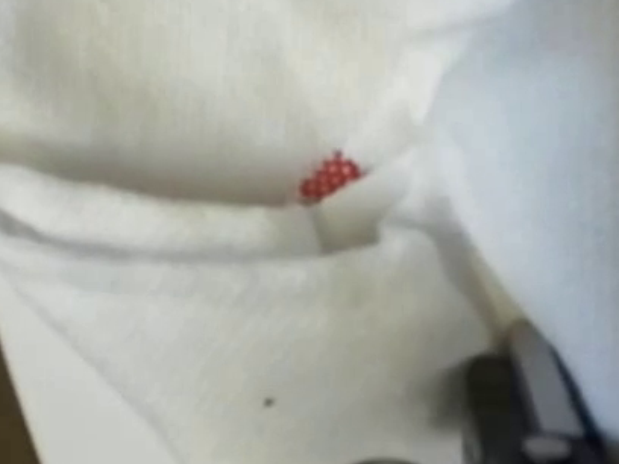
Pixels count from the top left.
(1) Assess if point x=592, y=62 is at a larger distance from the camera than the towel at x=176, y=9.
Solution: No.
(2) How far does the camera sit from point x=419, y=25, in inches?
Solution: 6.1
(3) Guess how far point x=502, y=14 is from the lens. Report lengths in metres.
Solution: 0.139
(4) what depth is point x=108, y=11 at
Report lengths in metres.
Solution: 0.174
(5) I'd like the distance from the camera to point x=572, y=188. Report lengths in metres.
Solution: 0.130
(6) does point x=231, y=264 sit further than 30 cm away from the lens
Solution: No.
